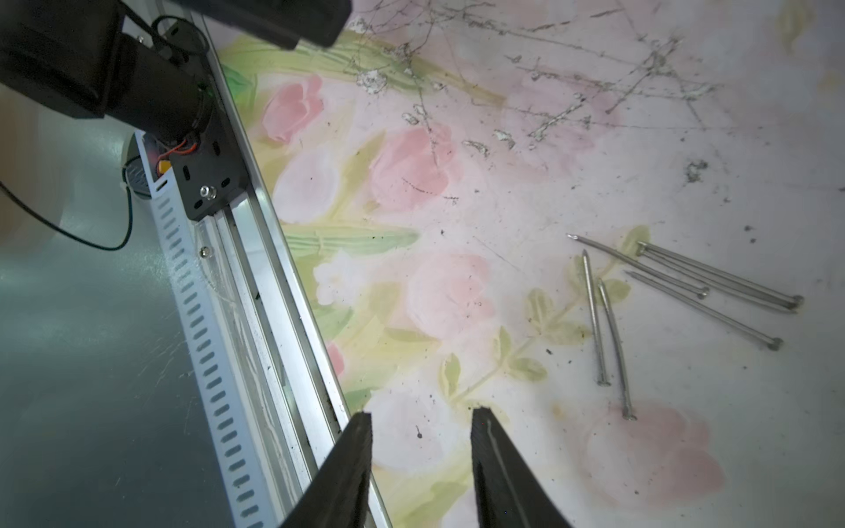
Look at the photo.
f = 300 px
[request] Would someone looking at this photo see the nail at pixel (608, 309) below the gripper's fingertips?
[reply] no
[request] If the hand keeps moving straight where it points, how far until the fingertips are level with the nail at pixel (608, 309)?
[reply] 84 millimeters
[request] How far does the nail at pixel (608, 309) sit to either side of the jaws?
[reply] right: 113 millimeters
